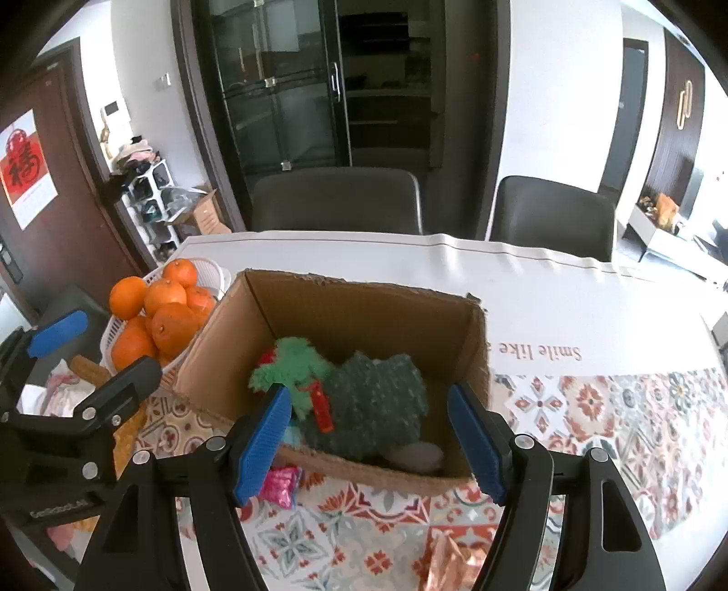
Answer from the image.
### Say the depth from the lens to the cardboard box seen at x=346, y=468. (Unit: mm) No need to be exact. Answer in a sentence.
The camera sees the cardboard box seen at x=346, y=468 at a depth of 152 mm.

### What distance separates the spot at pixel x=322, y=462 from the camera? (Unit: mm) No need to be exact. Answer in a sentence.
From the lens, the spot at pixel x=322, y=462 is about 157 mm away.

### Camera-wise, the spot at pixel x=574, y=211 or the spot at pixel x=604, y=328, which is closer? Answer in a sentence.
Measured from the camera, the closer of the spot at pixel x=574, y=211 and the spot at pixel x=604, y=328 is the spot at pixel x=604, y=328.

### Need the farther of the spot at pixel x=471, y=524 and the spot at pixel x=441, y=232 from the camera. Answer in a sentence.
Of the spot at pixel x=471, y=524 and the spot at pixel x=441, y=232, the one sitting further away is the spot at pixel x=441, y=232.

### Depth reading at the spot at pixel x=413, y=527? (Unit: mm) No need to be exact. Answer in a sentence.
Measured from the camera, the spot at pixel x=413, y=527 is 227 mm away.

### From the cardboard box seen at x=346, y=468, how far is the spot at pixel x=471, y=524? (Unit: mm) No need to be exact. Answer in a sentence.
Going straight from the cardboard box seen at x=346, y=468 to the spot at pixel x=471, y=524 covers 191 mm.

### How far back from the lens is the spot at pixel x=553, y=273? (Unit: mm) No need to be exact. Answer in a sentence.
The camera is separated from the spot at pixel x=553, y=273 by 451 mm.

